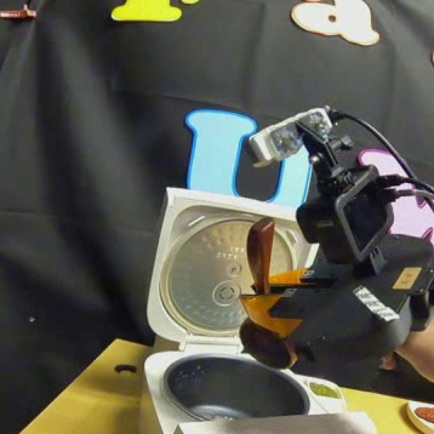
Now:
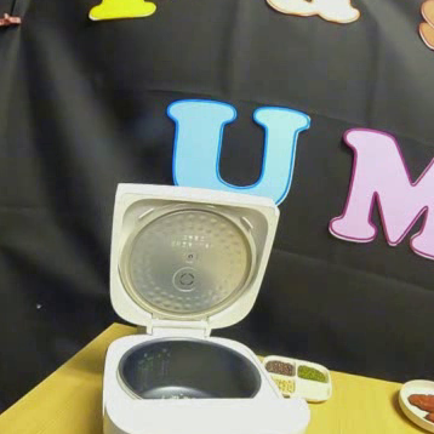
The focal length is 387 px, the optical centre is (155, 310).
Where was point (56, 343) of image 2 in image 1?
[47, 360]
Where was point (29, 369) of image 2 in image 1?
[21, 386]
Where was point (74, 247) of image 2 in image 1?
[76, 258]
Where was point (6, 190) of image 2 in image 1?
[6, 193]
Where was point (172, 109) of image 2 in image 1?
[191, 118]
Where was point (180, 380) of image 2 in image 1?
[215, 398]
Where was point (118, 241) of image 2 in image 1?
[164, 250]
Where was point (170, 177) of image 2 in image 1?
[184, 188]
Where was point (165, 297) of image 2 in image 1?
[202, 312]
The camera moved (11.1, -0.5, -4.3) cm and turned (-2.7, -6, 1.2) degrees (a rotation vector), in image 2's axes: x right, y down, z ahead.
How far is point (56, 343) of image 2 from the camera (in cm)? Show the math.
Same point in image 1: (47, 360)
Lens distortion: too large to triangulate
Estimated depth ~ 110.4 cm
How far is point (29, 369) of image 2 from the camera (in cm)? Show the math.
Same point in image 1: (21, 386)
Lens distortion: too large to triangulate
Estimated depth ~ 111.5 cm
